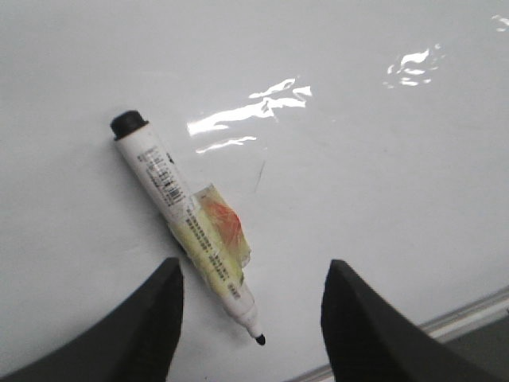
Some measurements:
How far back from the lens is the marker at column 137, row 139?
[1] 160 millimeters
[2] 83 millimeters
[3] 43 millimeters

1

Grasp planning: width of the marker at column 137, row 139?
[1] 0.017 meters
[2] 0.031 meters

1

